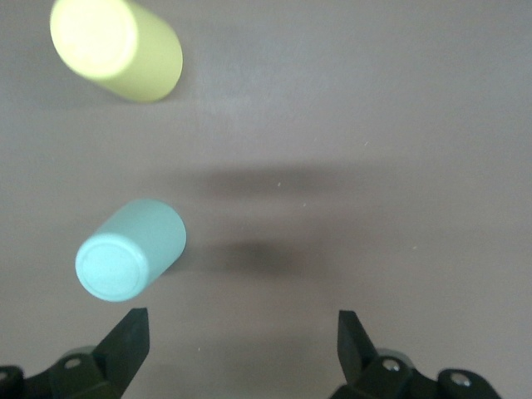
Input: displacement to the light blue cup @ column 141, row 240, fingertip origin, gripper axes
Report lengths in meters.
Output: Left 0.087 m / up 0.019 m / forward 0.089 m
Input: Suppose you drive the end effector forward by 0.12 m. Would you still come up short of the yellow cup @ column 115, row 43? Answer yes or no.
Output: No
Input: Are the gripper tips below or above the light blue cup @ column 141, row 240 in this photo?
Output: Below
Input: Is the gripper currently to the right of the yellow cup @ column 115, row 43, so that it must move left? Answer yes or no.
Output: Yes
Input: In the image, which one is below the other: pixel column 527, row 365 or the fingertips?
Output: Pixel column 527, row 365
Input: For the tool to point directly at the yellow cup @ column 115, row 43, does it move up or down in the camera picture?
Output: Up
